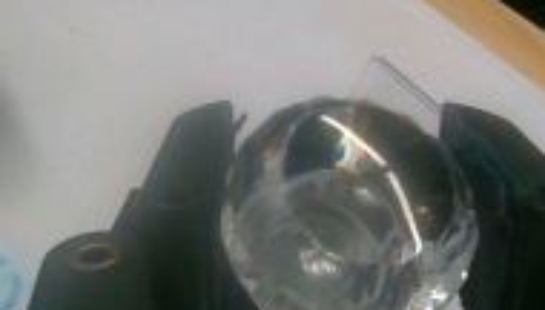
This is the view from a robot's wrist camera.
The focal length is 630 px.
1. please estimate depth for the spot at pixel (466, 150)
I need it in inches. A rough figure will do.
I'd say 4 in.
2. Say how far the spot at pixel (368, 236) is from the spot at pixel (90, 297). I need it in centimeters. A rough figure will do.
They're about 4 cm apart.
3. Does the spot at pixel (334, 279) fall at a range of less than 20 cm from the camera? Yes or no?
yes
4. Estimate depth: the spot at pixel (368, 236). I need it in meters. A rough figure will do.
Around 0.08 m.
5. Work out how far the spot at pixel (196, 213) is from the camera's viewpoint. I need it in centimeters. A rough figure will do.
I'd say 8 cm.
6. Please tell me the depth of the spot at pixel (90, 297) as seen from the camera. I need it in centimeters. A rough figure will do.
Approximately 6 cm.
